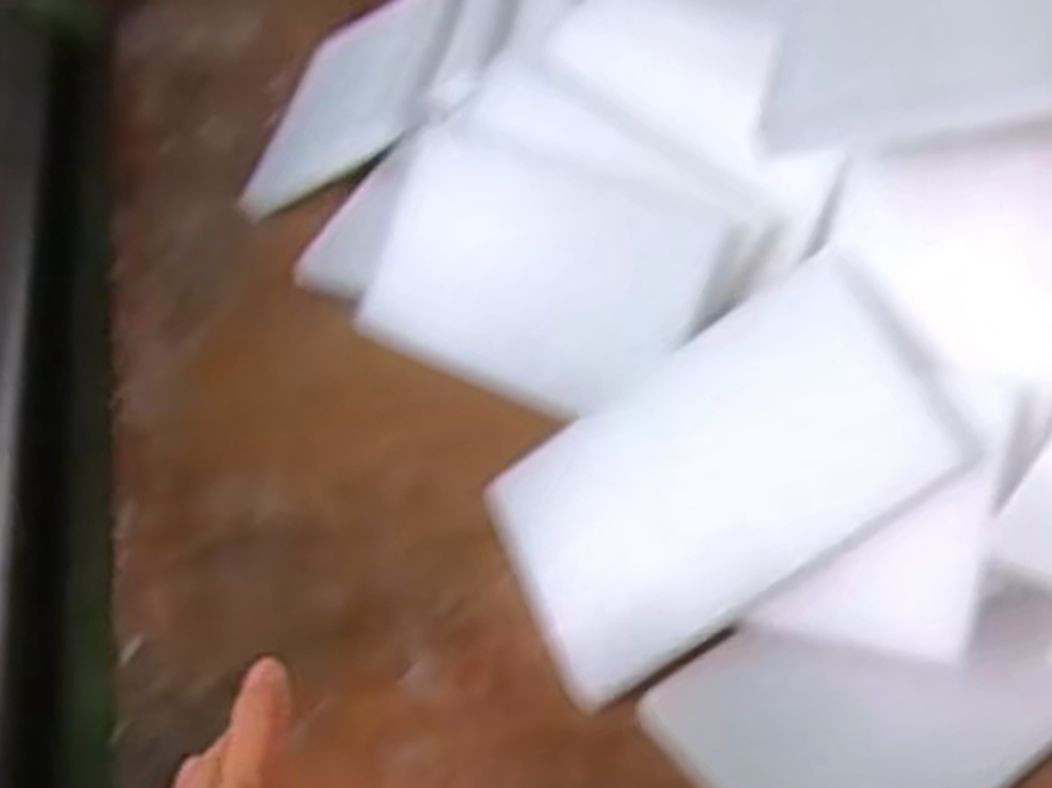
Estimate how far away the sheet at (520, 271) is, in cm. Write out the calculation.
Opposite edges: (390, 222), (694, 329)
True span: about 15.7 cm
Span in pixels = sqrt((694 - 390)^2 + (329 - 222)^2) = 322 px
Focal length: about 1320 px
Depth = focal length * true span / span in pixels = 1320 * 15.7 / 322 = 64.4 cm
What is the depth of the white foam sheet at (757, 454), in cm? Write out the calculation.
Opposite edges: (537, 621), (921, 355)
True span: about 18.7 cm
Span in pixels = sqrt((921 - 537)^2 + (621 - 355)^2) = 467 px
Depth = focal length * true span / span in pixels = 1320 * 18.7 / 467 = 52.9 cm
